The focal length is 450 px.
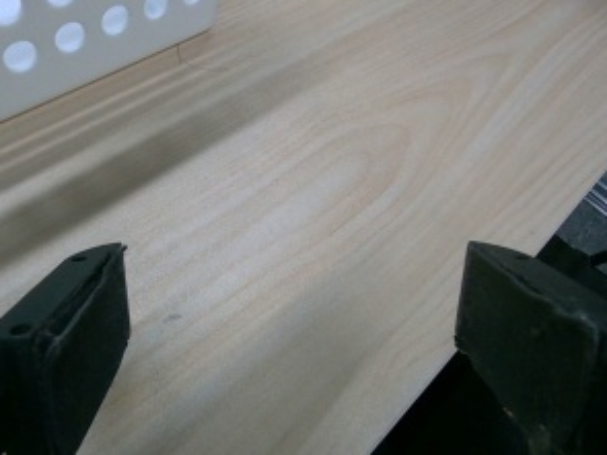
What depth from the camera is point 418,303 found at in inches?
5.42

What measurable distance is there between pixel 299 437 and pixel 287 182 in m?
0.076

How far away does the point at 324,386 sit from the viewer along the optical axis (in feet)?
0.387

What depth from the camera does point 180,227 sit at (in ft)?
0.419

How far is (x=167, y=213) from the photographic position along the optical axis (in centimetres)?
12.9

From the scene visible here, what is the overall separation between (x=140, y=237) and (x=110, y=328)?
0.151 feet

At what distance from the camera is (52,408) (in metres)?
0.059

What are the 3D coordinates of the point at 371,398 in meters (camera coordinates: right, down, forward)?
(0.018, 0.045, 0.120)

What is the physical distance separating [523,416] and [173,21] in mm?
148

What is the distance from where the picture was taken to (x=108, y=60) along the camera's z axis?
13.9 centimetres

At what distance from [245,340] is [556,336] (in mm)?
73

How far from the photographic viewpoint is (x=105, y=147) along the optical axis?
0.134 meters

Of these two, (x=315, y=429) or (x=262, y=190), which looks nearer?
(x=315, y=429)

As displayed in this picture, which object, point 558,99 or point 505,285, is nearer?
point 505,285

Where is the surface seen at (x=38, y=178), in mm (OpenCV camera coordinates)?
(-77, -14, 123)

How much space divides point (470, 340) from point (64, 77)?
0.132 meters

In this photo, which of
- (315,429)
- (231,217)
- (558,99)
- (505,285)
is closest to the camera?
(505,285)

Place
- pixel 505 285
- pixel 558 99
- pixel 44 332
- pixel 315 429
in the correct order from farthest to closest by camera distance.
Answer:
pixel 558 99 > pixel 315 429 > pixel 505 285 > pixel 44 332

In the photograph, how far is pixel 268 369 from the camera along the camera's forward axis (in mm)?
116

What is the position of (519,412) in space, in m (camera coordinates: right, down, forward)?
(0.036, 0.031, 0.078)

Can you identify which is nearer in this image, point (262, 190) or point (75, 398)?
point (75, 398)

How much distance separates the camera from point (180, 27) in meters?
0.154
